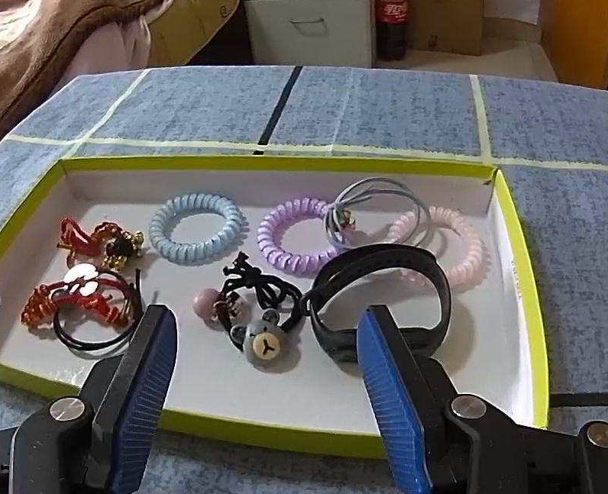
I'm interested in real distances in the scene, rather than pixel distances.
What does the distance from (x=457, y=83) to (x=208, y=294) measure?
272mm

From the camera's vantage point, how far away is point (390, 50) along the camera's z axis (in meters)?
1.44

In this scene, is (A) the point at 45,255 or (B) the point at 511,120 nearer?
(A) the point at 45,255

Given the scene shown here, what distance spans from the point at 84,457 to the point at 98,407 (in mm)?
12

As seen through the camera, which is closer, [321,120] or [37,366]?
[37,366]

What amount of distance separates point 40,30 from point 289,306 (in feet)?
2.63

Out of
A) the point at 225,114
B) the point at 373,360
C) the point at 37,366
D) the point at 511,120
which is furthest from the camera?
the point at 225,114

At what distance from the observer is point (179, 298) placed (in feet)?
0.77

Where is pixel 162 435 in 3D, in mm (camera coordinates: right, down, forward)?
(-59, 82, 184)

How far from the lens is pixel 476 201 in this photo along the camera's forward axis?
0.829ft

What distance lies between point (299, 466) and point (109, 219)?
193 mm

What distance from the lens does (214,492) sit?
167 millimetres

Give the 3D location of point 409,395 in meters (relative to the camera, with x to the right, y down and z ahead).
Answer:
(0.020, 0.029, 0.086)

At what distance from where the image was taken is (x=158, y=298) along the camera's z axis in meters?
0.23

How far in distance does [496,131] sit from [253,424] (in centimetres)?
26.3

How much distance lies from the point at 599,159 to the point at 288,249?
228 mm

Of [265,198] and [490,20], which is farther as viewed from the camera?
[490,20]

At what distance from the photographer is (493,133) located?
0.31 meters

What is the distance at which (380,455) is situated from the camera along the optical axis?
0.543 ft

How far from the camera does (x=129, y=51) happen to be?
841 mm

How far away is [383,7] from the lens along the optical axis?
4.352 ft

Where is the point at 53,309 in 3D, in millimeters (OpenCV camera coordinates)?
(-128, 35, 217)

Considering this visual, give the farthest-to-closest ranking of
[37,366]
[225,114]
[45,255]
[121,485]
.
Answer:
1. [225,114]
2. [45,255]
3. [37,366]
4. [121,485]
